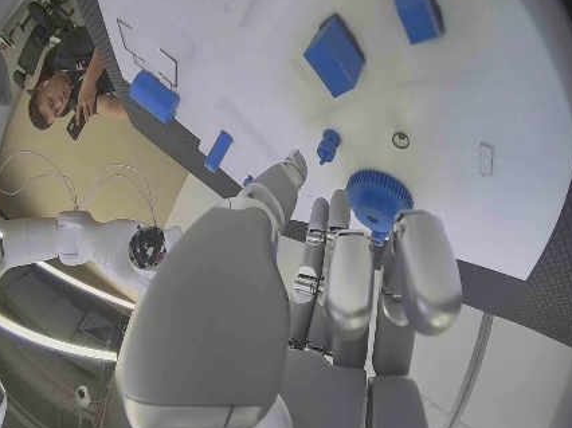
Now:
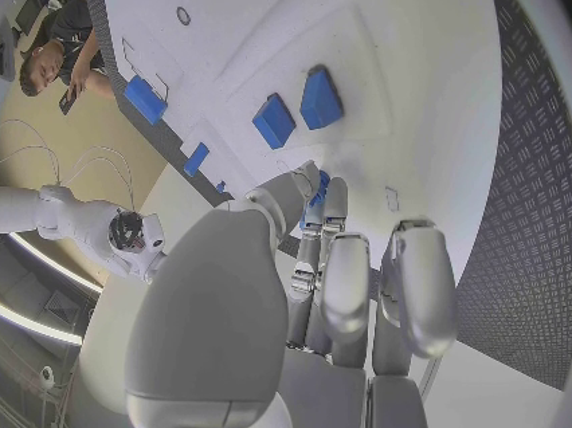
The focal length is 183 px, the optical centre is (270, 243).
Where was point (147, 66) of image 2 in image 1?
[149, 46]
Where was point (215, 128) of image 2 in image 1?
[238, 105]
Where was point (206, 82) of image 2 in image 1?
[223, 41]
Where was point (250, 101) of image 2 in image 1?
[290, 43]
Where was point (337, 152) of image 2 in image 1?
[420, 98]
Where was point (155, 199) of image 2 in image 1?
[178, 211]
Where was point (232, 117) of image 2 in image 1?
[262, 80]
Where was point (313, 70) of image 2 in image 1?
out of view
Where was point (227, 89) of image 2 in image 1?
[254, 38]
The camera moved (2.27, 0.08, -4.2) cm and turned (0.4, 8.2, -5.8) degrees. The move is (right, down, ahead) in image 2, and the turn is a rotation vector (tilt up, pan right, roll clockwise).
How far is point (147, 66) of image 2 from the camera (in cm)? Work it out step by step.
In image 1: (149, 46)
Lens distortion: too large to triangulate
Estimated depth ≈ 12.4 cm
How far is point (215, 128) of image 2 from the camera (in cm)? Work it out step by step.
In image 1: (238, 105)
Lens distortion: too large to triangulate
Estimated depth ≈ 18.9 cm
